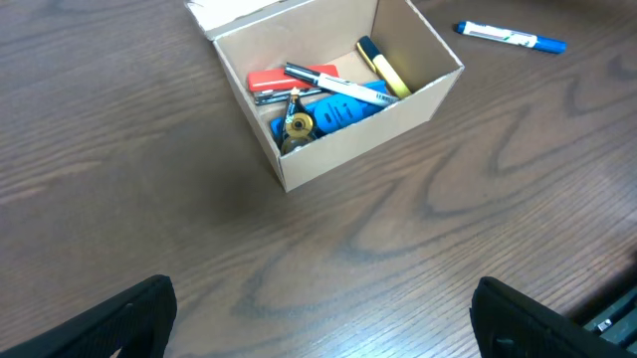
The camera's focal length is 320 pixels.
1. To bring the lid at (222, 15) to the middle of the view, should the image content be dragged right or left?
right
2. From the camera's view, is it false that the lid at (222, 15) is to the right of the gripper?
yes
